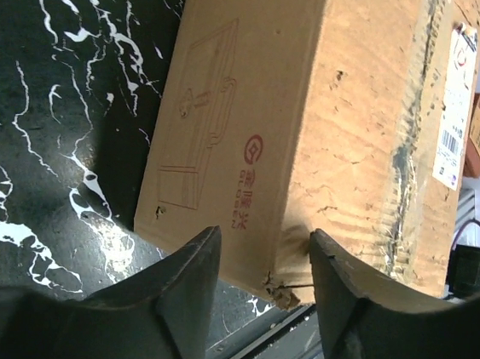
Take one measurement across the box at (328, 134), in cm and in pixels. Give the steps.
True size: about 24.5 cm
Opposite edges: (161, 104), (464, 160)
Size in pixels = sqrt((464 - 161)^2 + (160 - 104)^2) = 308 px
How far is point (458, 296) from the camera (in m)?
0.530
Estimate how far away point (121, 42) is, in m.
0.268
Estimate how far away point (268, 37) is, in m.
0.172
